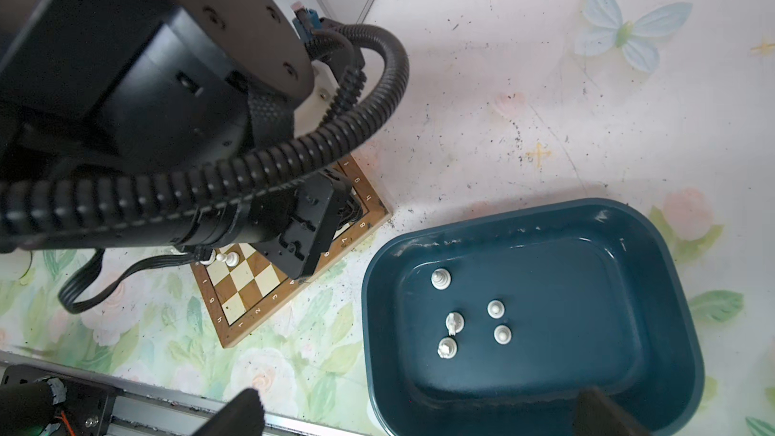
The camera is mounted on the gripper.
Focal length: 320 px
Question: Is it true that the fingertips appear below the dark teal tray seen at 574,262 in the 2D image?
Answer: Yes.

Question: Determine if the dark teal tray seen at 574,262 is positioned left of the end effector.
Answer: No.

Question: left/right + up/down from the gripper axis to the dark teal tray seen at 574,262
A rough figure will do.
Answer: 15 cm to the right and 8 cm down.

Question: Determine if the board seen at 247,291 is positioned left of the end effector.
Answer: Yes.

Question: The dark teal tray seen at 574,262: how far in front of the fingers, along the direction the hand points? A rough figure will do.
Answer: Roughly 19 cm.

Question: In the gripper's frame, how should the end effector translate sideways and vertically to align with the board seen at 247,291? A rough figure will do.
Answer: 19 cm to the left and 15 cm down.

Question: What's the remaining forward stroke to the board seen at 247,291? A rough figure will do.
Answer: Roughly 24 cm.

